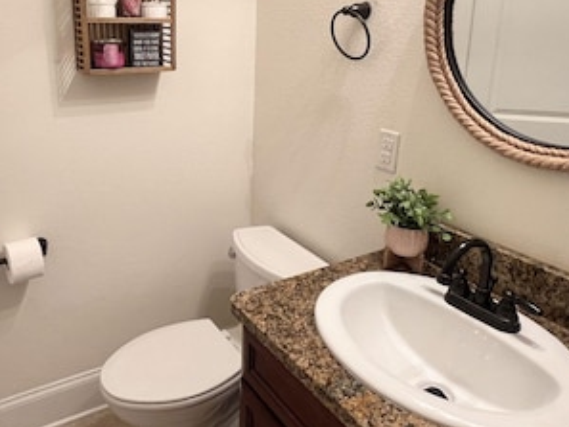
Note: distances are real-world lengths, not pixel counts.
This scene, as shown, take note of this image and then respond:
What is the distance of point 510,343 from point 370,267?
372mm

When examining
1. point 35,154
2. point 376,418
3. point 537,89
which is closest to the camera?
point 376,418

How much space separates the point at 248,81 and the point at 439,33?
814 millimetres

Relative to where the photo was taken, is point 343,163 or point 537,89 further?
point 343,163

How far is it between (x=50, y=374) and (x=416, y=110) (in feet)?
5.14

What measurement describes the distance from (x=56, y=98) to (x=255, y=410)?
108 centimetres

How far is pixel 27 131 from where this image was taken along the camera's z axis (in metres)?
1.36

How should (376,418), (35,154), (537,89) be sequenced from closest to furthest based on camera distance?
(376,418), (537,89), (35,154)

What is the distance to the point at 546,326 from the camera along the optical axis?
107 cm

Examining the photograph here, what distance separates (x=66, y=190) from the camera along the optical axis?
1501mm

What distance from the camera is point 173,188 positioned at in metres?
1.75

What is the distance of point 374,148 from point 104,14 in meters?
0.89

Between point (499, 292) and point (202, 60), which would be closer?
point (499, 292)

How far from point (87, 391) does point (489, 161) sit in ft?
5.35

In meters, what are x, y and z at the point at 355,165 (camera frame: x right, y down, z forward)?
(0.20, -0.16, 1.47)

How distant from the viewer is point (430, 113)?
1.23m

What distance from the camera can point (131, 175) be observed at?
5.34 feet

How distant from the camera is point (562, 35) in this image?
100 centimetres

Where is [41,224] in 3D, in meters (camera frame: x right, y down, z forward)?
(-0.84, 0.03, 1.49)

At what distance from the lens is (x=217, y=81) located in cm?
169

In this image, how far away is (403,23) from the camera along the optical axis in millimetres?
1220

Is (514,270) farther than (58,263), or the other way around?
(58,263)

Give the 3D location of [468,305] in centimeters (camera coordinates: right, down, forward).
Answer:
(36, 18, 105)
